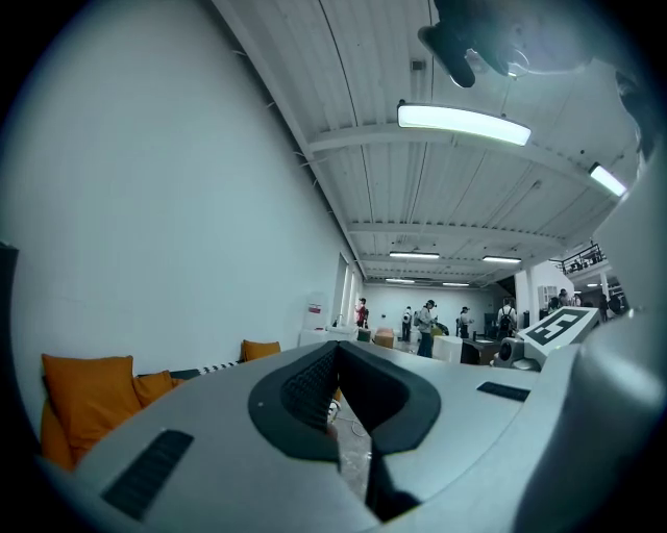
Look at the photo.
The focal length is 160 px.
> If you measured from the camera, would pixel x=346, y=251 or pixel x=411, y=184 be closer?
Pixel x=411, y=184.
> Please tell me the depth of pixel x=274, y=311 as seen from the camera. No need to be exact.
4 feet.
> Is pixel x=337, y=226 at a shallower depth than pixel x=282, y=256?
No.
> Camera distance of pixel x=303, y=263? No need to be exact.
6 feet.
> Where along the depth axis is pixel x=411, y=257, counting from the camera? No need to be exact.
12 feet.
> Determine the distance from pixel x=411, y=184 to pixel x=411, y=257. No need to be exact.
7 feet.
